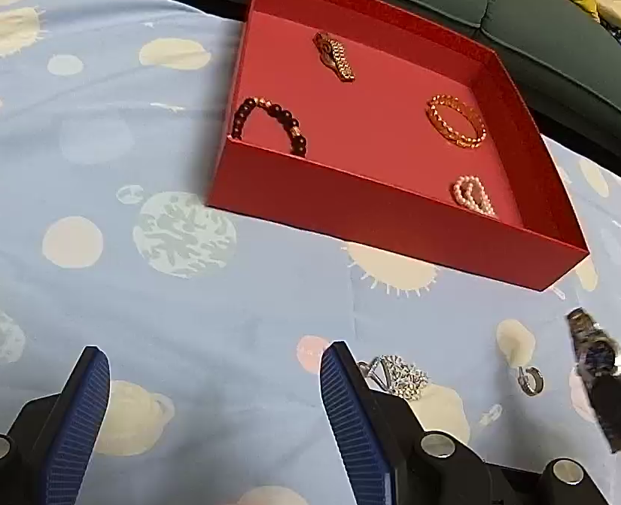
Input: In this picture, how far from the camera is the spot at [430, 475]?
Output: approx. 7.6 cm
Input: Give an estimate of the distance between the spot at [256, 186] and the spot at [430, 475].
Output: approx. 17.5 cm
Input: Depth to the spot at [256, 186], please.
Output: approx. 22.7 cm
